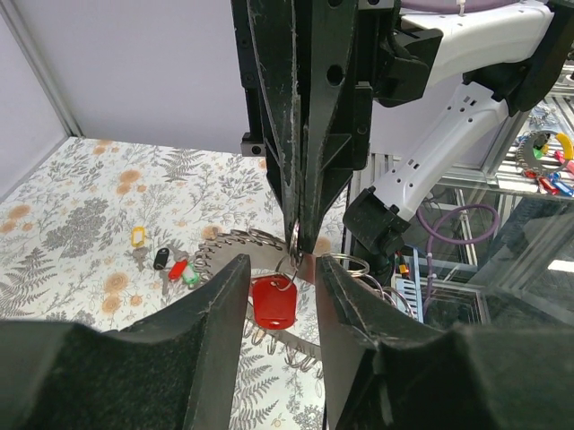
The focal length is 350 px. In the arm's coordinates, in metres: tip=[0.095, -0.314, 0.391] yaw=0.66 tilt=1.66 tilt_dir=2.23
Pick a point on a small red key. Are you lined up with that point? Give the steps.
Small red key: at (273, 291)
Going straight down, the gripper lands at: (280, 281)
Gap right in the image: about -0.003 m
Gap up in the image: about -0.002 m
Image right, in the arm's axes = (cos(yaw), sin(yaw)) = (cos(0.66), sin(0.66)) = (0.790, 0.613)
Image up, in the arm's axes = (-sin(yaw), cos(yaw)) = (-0.613, 0.790)
Move = gap right * image right + gap up * image up = -0.003 * (0.790, 0.613) + (-0.002) * (-0.613, 0.790) = (-0.001, -0.003) m
New position = tip + move = (0.095, -0.314) + (-0.001, -0.003) = (0.094, -0.317) m
Length of the move = sqrt((-0.001)^2 + (-0.003)^2) = 0.003 m
Lined up (within 0.02 m)? 0.003 < 0.02, so yes
